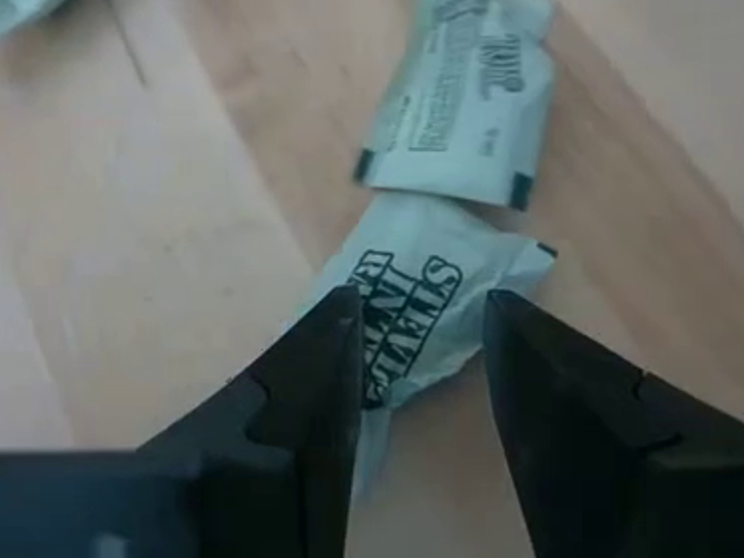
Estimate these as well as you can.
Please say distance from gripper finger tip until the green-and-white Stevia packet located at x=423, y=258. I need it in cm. 1.0 centimetres.
